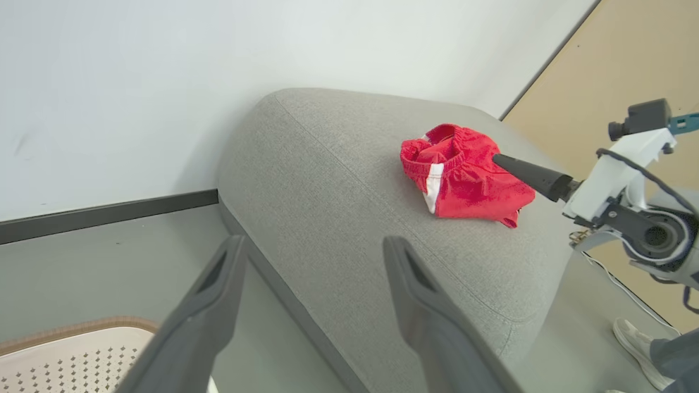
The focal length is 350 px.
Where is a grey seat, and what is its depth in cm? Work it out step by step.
Pixel: (320, 195)
Edges: (309, 88), (515, 360)
Size in the image = √((515 − 309)² + (360 − 88)²) = 341 px
True size ≈ 49.5 cm
Distance = focal length × true size ÷ size in the image = 350 × 49.5 ÷ 341 = 50.8 cm
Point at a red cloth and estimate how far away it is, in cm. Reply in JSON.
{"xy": [471, 190], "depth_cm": 45.3}
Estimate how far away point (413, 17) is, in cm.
74.4
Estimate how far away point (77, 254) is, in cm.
55.1
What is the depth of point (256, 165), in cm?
56.5
